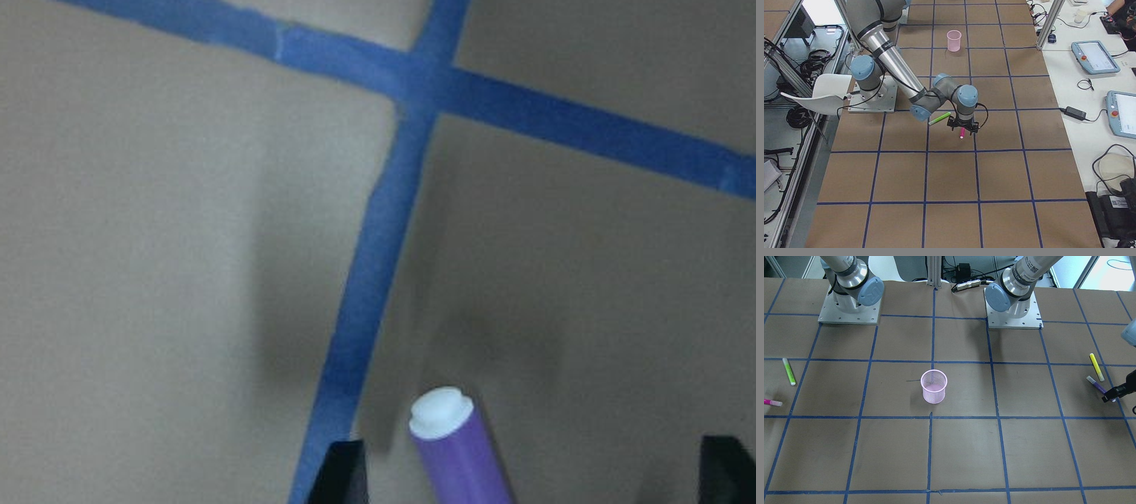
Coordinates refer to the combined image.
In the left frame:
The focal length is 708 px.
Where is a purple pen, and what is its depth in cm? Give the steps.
Pixel: (474, 492)
Edges: (439, 502), (504, 476)
Apparent size = sqrt((504 - 439)^2 + (502 - 476)^2) = 70 px
Real size: about 1.6 cm
Distance = focal length * real size / apparent size = 708 * 1.6 / 70 = 16.2 cm
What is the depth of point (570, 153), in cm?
16.0
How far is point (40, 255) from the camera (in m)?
0.158
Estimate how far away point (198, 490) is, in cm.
17.0
